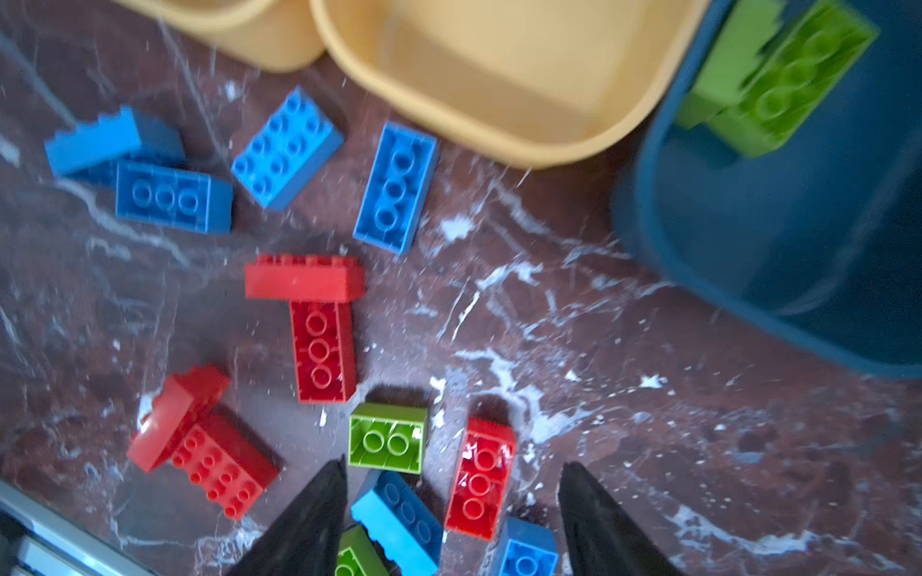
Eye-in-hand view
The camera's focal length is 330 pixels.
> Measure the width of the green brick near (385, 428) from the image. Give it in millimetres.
49
